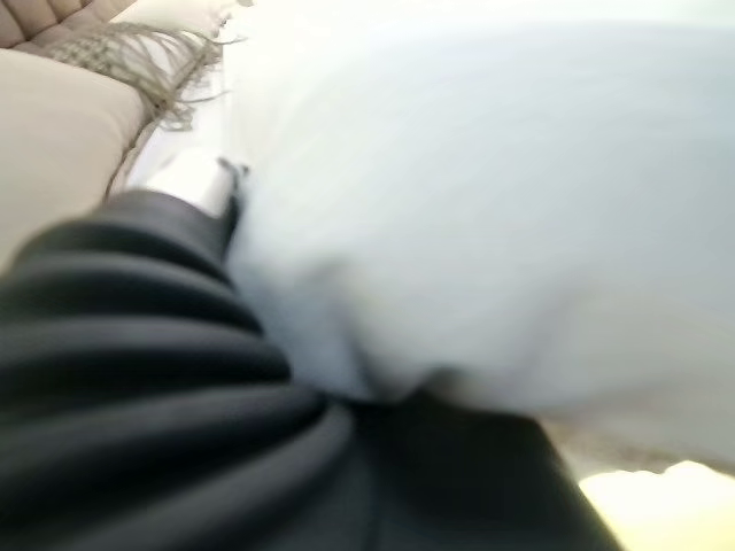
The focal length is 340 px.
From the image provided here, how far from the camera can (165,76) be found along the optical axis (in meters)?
0.83

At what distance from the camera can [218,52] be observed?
1.02m

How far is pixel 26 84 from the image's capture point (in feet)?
2.11

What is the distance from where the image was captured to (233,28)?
3.818ft

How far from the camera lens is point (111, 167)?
63.8 centimetres

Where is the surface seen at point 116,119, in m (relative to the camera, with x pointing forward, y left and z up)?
(0.701, 0.451, 0.319)

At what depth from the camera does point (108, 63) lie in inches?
31.24

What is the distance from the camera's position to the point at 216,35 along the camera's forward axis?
3.772 ft

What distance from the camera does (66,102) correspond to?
2.144 ft

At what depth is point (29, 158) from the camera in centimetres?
54.0

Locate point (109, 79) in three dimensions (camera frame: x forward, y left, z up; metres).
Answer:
(0.762, 0.507, 0.437)
